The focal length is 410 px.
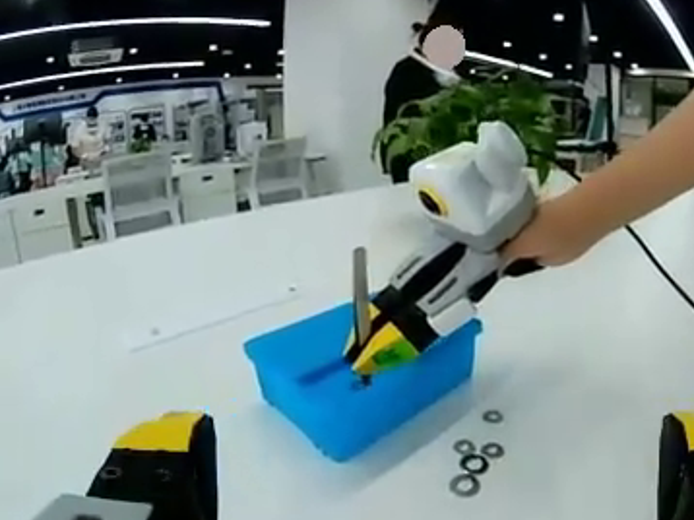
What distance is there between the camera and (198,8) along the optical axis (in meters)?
4.16

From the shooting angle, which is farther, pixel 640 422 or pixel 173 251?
pixel 173 251

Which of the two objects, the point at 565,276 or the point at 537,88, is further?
the point at 537,88

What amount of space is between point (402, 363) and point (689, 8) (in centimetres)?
530.8

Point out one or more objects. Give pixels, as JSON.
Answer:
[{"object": "leafy green plant", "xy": [475, 117]}]

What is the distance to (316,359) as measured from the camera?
36.8 centimetres

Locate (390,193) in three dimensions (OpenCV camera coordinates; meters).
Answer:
(0.137, -0.214, 1.292)

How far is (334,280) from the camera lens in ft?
1.94

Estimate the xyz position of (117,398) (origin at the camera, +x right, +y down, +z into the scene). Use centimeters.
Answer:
(-22.3, 12.9, 32.7)

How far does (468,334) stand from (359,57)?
333.4 centimetres

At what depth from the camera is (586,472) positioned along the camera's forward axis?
0.21 metres

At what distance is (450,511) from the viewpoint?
20.6 centimetres

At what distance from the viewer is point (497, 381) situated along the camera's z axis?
327 mm

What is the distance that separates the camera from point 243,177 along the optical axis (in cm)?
297.3

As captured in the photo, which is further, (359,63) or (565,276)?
(359,63)

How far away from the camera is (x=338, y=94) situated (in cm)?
315.0

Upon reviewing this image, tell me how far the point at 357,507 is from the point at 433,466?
0.06m

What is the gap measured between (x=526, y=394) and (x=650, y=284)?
33.2 cm
